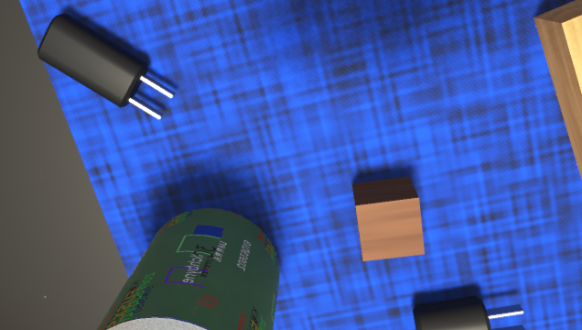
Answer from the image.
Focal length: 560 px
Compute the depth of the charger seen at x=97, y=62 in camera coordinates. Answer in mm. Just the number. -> 264
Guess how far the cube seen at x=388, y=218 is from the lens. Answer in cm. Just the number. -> 26.9
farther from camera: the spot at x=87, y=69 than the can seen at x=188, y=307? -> Yes
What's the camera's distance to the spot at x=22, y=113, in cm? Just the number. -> 29.5
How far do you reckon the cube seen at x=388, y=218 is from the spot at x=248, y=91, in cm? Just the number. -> 9.3
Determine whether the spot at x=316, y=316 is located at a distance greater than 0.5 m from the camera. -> No
